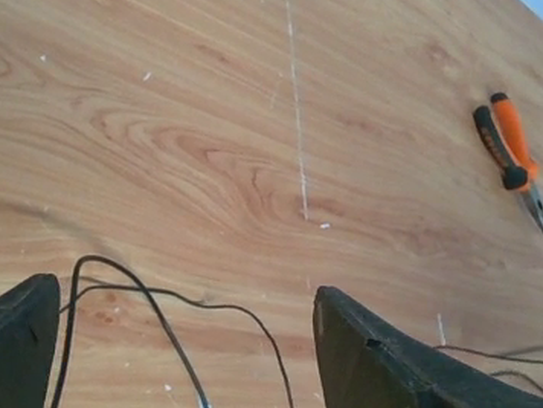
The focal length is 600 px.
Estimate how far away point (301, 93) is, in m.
0.426
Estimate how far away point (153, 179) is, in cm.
33.6
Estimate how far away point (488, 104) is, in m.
0.609
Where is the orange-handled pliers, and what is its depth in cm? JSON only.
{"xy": [504, 139], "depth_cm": 60.5}
